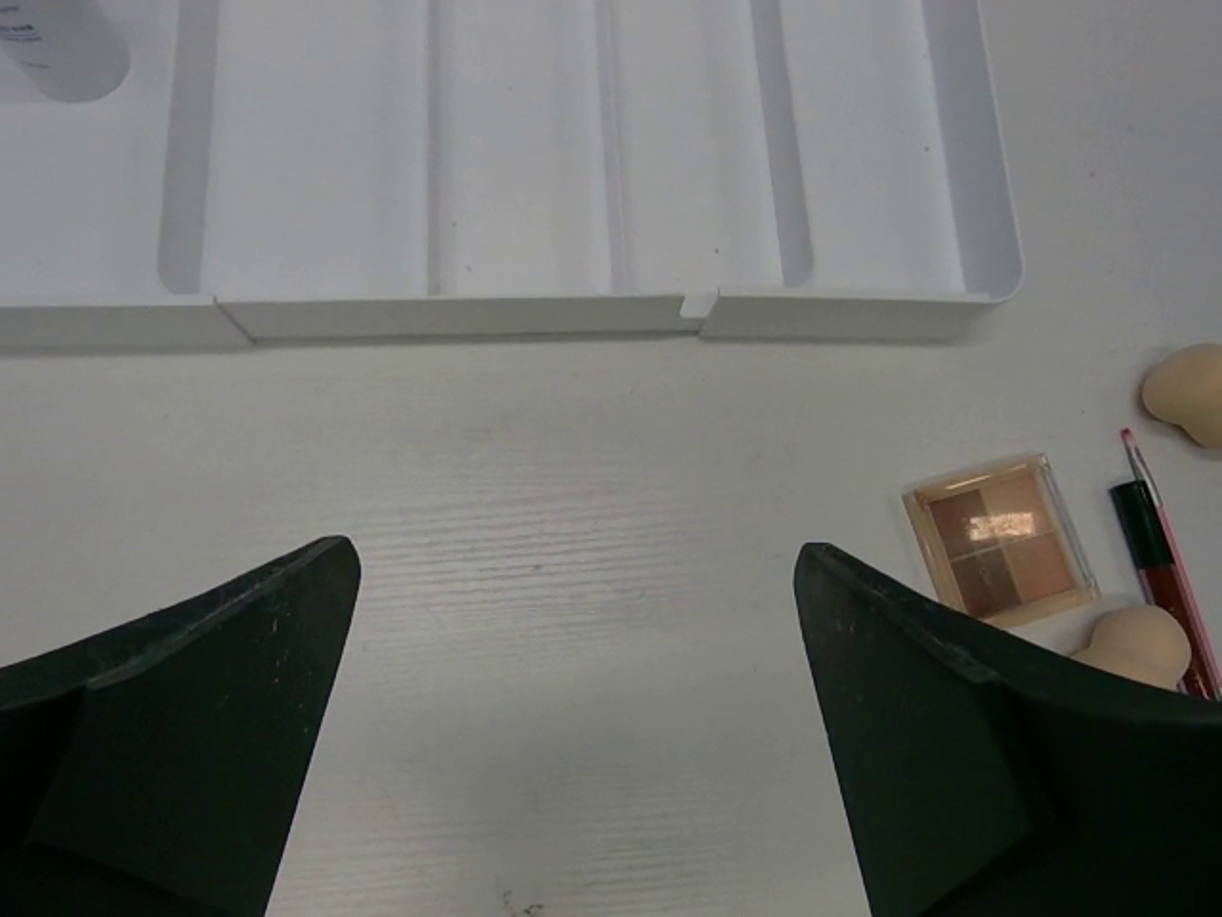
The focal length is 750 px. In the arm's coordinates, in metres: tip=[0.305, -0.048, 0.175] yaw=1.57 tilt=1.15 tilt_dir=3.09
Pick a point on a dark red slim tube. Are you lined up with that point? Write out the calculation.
Dark red slim tube: at (1131, 497)
Spot straight below the gripper: (548, 615)
Gap right in the picture ≈ 0.257 m
Gap up in the picture ≈ 0.053 m
Picture right, in the arm's axes = (cos(yaw), sin(yaw)) = (cos(1.57), sin(1.57)) = (0.001, 1.000)
Picture up, in the arm's axes = (-sin(yaw), cos(yaw)) = (-1.000, 0.001)
Move = gap right * picture right + gap up * picture up = 0.257 * (0.001, 1.000) + 0.053 * (-1.000, 0.001) = (-0.053, 0.257) m
New position = tip + move = (0.305, -0.048) + (-0.053, 0.257) = (0.252, 0.209) m
Length of the move = sqrt((-0.053)^2 + 0.257^2) = 0.262 m
Lined up (within 0.02 m)? 0.262 >= 0.02, so no
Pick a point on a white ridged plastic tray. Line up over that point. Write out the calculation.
White ridged plastic tray: at (302, 167)
Spot straight below the gripper: (548, 615)
Gap right in the picture ≈ -0.115 m
Gap up in the picture ≈ 0.193 m
Picture right, in the arm's axes = (cos(yaw), sin(yaw)) = (cos(1.57), sin(1.57)) = (0.001, 1.000)
Picture up, in the arm's axes = (-sin(yaw), cos(yaw)) = (-1.000, 0.001)
Move = gap right * picture right + gap up * picture up = -0.115 * (0.001, 1.000) + 0.193 * (-1.000, 0.001) = (-0.193, -0.115) m
New position = tip + move = (0.305, -0.048) + (-0.193, -0.115) = (0.112, -0.163) m
Length of the move = sqrt((-0.193)^2 + (-0.115)^2) = 0.225 m
Lined up before the move (within 0.02 m)? 0.225 >= 0.02, so no
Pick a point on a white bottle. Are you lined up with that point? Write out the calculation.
White bottle: at (65, 42)
Spot straight below the gripper: (548, 615)
Gap right in the picture ≈ -0.207 m
Gap up in the picture ≈ 0.227 m
Picture right, in the arm's axes = (cos(yaw), sin(yaw)) = (cos(1.57), sin(1.57)) = (0.001, 1.000)
Picture up, in the arm's axes = (-sin(yaw), cos(yaw)) = (-1.000, 0.001)
Move = gap right * picture right + gap up * picture up = -0.207 * (0.001, 1.000) + 0.227 * (-1.000, 0.001) = (-0.227, -0.207) m
New position = tip + move = (0.305, -0.048) + (-0.227, -0.207) = (0.078, -0.255) m
Length of the move = sqrt((-0.227)^2 + (-0.207)^2) = 0.307 m
Lined up (within 0.02 m)? 0.307 >= 0.02, so no
